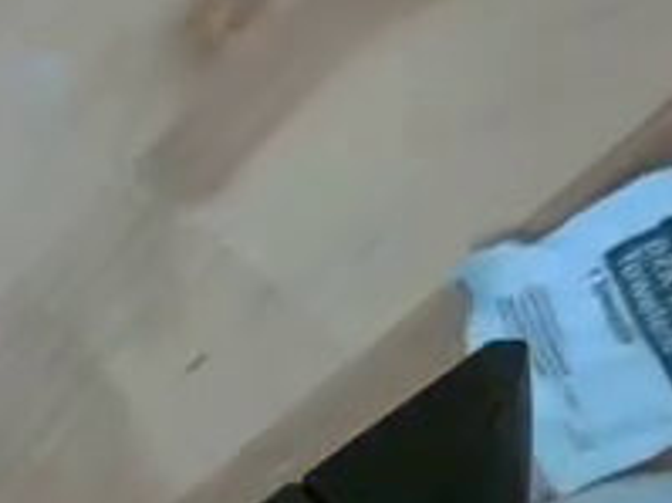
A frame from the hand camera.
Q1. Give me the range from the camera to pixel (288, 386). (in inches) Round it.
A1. 8 inches.

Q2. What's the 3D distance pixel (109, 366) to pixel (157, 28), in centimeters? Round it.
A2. I'd say 6 centimeters.

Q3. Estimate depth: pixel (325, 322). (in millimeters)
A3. That's 187 millimeters.

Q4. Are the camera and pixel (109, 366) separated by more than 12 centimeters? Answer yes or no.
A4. yes

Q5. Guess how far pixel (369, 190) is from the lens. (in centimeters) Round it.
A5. 17 centimeters, roughly.

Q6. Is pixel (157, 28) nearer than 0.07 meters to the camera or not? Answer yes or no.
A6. no

